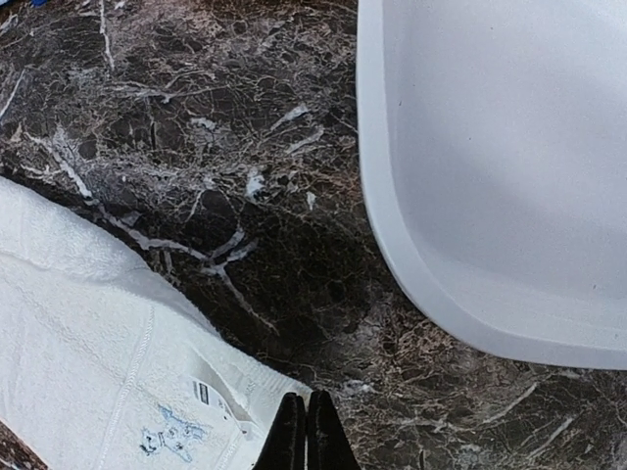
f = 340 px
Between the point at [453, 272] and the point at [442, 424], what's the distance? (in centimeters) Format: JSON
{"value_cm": 8.9}
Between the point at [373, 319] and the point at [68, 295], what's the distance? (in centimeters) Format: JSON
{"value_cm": 17.7}
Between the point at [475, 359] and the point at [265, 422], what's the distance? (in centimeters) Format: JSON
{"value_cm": 11.8}
